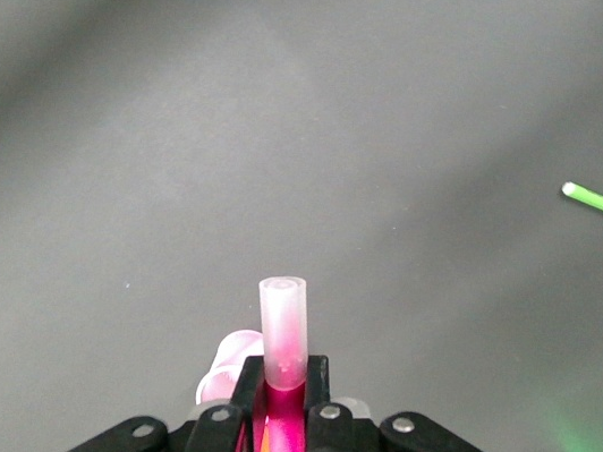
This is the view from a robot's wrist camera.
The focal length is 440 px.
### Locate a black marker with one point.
not in frame

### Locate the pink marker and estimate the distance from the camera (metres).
(283,331), 0.14 m

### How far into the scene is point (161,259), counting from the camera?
approximately 0.56 m

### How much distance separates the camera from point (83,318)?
approximately 0.58 m

